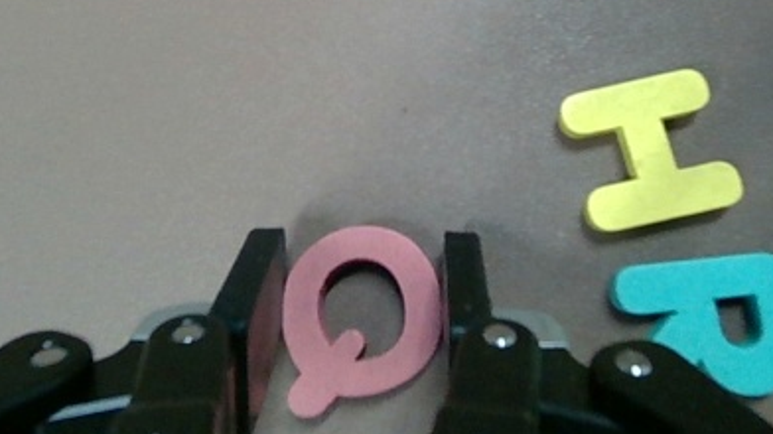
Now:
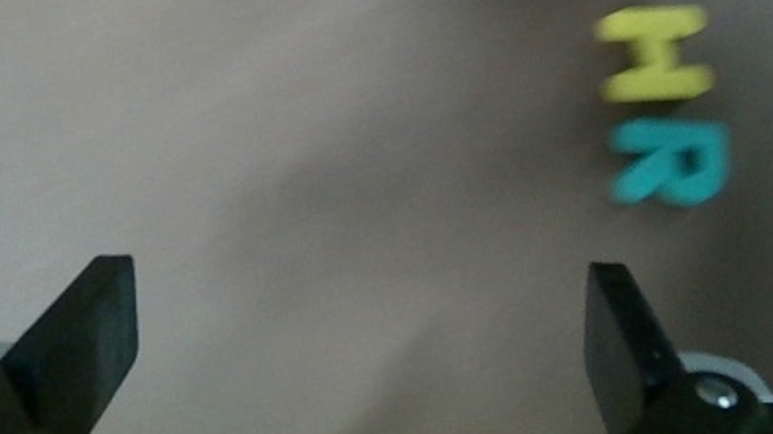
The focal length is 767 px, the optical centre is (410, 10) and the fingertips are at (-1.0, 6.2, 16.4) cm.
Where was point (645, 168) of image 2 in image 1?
[674, 332]
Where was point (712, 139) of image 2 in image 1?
[763, 279]
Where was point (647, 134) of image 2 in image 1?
[666, 278]
